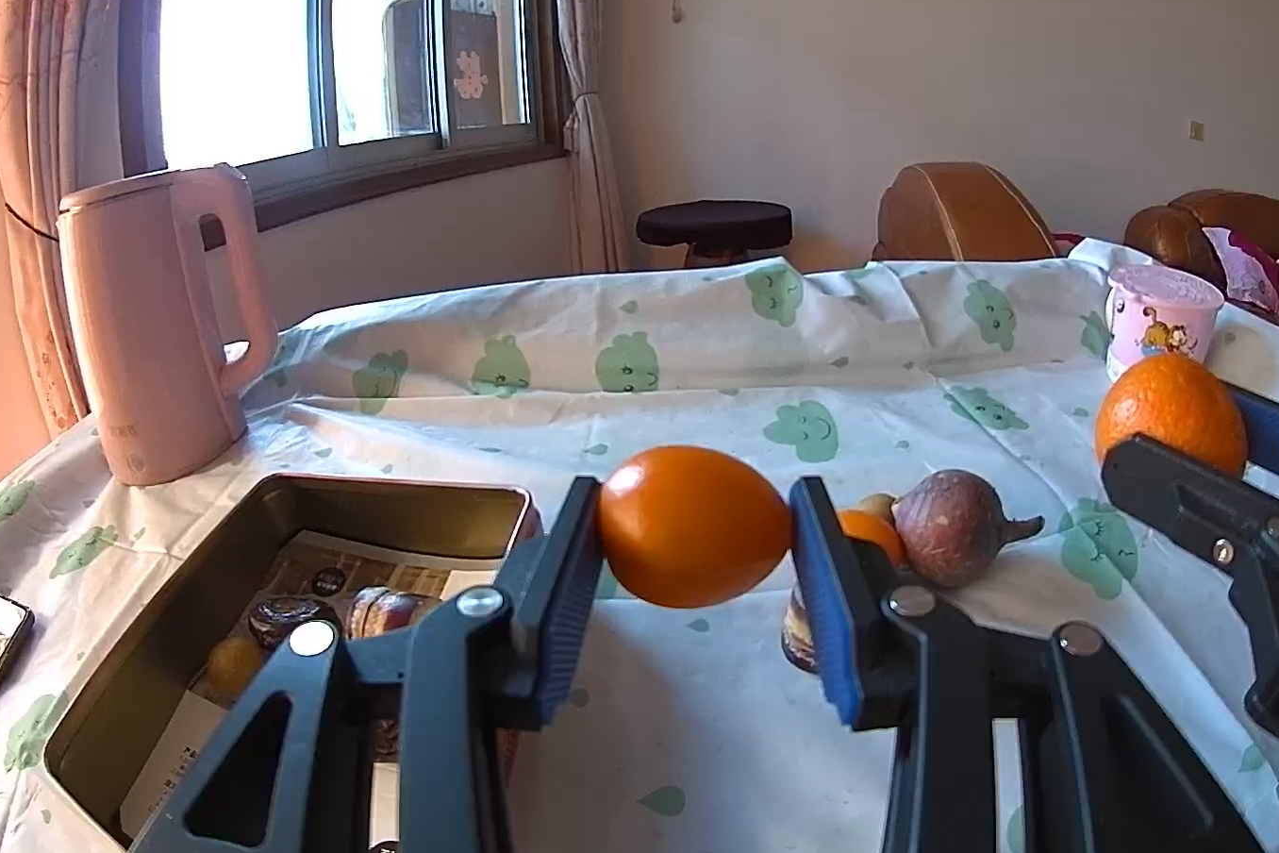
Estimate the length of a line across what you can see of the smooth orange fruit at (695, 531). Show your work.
Real size ≈ 3.2 cm
Edge pixels: (695, 445), (695, 608)
Size in pixels = 608 - 445 = 163 px
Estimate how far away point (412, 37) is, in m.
1.501
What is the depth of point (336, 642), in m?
0.063
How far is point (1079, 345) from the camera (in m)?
0.413
